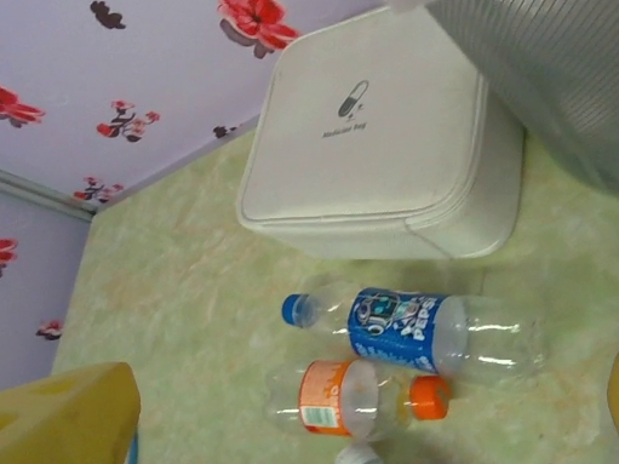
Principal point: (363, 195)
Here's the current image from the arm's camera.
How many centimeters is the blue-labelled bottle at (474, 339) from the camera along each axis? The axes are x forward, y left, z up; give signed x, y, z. (31.6, -7.4, -9.6)
